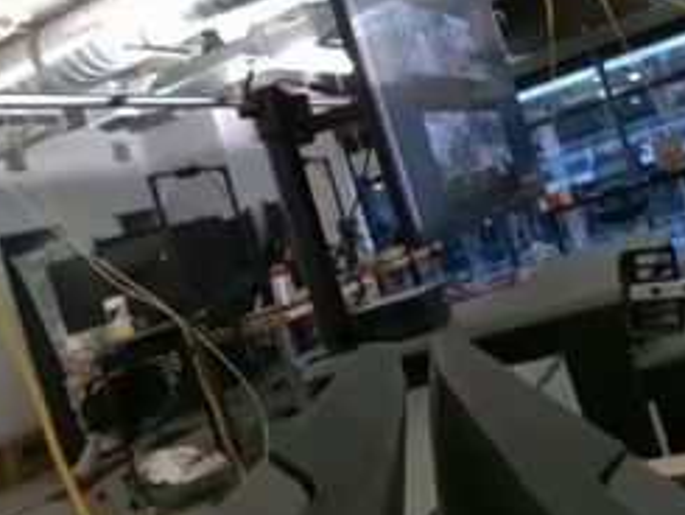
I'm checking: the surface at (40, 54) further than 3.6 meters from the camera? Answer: yes
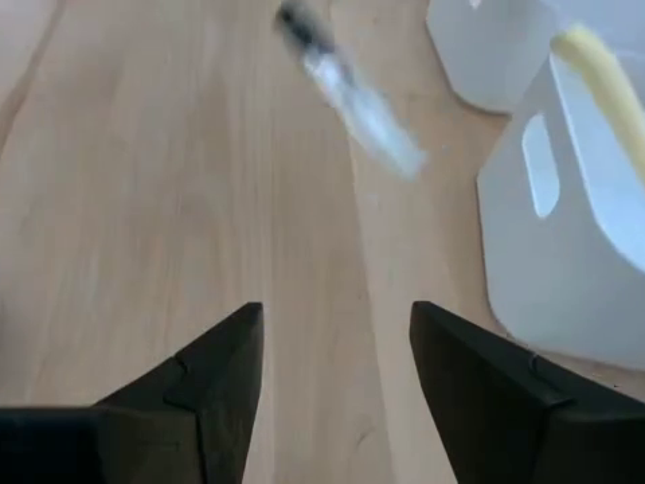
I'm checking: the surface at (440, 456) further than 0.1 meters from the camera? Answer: yes
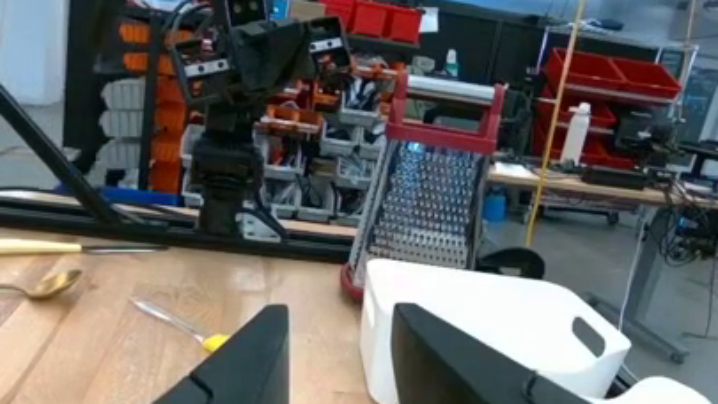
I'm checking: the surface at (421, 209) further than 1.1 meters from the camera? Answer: no
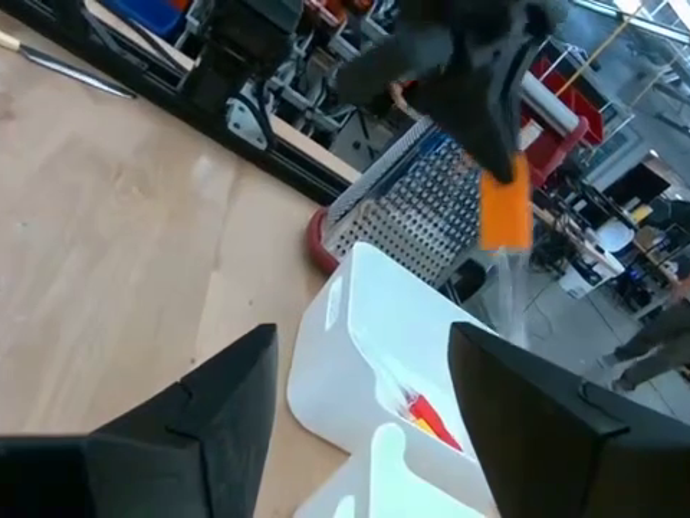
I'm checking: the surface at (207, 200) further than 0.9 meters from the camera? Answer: no
